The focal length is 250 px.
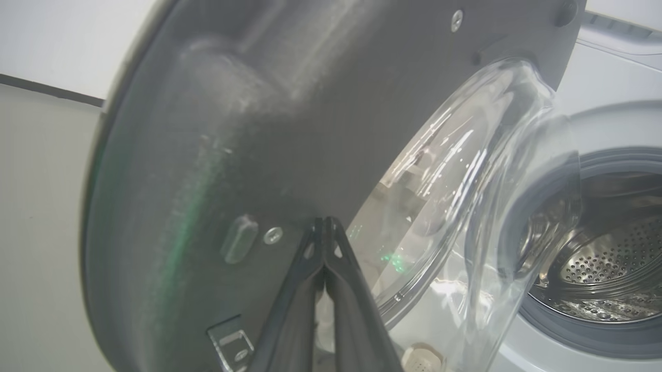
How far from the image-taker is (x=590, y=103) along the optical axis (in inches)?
12.64

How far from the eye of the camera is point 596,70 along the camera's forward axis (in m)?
0.312

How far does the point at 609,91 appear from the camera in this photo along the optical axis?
308 mm

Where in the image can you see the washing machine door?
(207, 129)
